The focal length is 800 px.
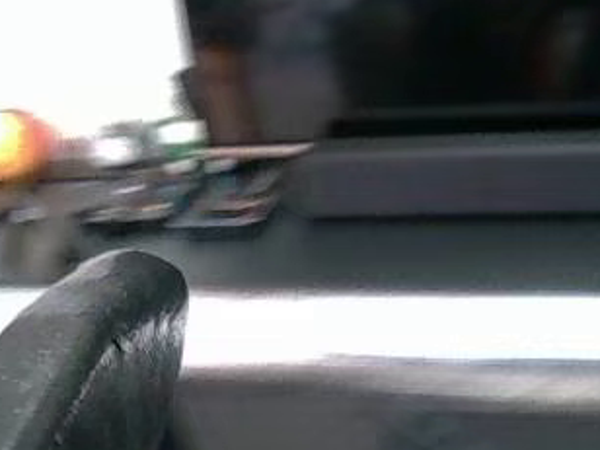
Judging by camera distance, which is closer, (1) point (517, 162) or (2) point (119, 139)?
(1) point (517, 162)

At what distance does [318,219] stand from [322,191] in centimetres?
4.2

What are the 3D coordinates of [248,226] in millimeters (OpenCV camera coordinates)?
(-57, 3, 917)

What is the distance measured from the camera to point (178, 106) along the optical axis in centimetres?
99.8

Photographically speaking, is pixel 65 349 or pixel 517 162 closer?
pixel 65 349

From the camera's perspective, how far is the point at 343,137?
3.153 ft

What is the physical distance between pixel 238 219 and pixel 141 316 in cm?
83.5

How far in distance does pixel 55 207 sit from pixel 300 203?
33.7cm

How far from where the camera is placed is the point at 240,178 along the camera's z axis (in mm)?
1006

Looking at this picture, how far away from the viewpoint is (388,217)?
2.860 ft

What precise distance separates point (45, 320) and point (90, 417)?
13 mm

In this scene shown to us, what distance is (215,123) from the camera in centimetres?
99.7

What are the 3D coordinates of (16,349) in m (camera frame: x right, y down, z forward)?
(-0.025, 0.011, 0.073)

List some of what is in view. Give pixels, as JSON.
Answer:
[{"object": "rail", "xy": [415, 330]}]

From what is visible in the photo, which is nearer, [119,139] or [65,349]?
[65,349]

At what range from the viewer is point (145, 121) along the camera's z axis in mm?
1150

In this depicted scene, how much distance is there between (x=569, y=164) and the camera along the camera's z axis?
2.629 ft

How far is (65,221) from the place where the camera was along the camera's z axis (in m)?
0.97
